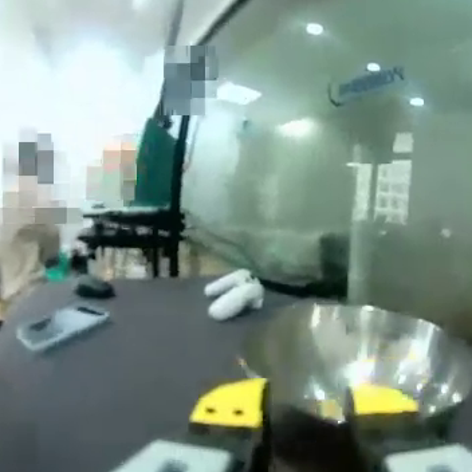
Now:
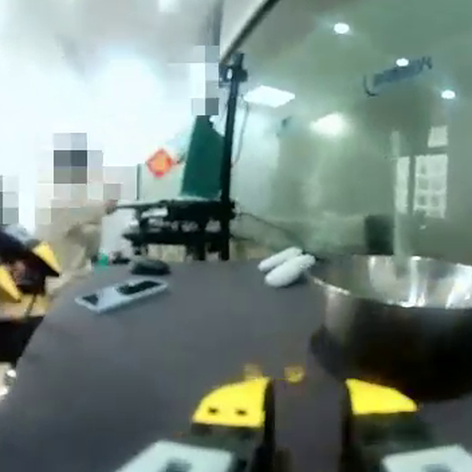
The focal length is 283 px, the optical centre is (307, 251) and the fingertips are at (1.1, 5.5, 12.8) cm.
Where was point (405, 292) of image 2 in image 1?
[353, 353]
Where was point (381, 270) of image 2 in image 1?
[329, 324]
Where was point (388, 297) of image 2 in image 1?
[332, 360]
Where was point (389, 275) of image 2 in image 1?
[336, 332]
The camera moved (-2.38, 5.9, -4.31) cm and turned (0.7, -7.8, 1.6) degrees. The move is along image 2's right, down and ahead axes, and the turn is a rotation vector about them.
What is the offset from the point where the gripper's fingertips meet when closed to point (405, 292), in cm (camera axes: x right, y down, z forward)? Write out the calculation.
Match in image 1: (353, 353)
Lens distortion: small
With the camera's turn undone = (353, 353) rotated by (-0.7, 7.8, -1.6) degrees = (397, 358)
Shift in y = 358 - 292 = 66 px
Pixels from centre = 358 - 251 = 107 px
Depth = (focal length * move down - pixels from centre * move ahead) / shift = (283 * 5.9 - 107 * (-4.31)) / 66 = (1669.7 - (-461.17)) / 66 = 2130.87 / 66 = 32.3 cm
Right of the camera ~ 11.7 cm
Down from the camera ~ 4.9 cm
From the fingertips = (right, down, depth) - fingertips = (11.7, 4.9, 32.3) - (1.1, 5.5, 12.8) = (10.6, -0.6, 19.5) cm
Between the fingers? no
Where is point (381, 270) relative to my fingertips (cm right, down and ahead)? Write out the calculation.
Match in image 1: (329, 324)
Lens distortion: small
With the camera's turn undone = (329, 324) rotated by (-0.7, 7.8, -1.6) degrees = (371, 328)
Shift in y = 328 - 270 = 58 px
Pixels from centre = 328 - 251 = 77 px
Depth = (focal length * move down - pixels from centre * move ahead) / shift = (283 * 5.9 - 77 * (-4.31)) / 58 = (1669.7 - (-331.87)) / 58 = 2001.57 / 58 = 34.5 cm
Right of the camera ~ 9.2 cm
Down from the camera ~ 2.3 cm
From the fingertips = (right, down, depth) - fingertips = (9.2, 2.3, 34.5) - (1.1, 5.5, 12.8) = (8.1, -3.2, 21.7) cm
Between the fingers? no
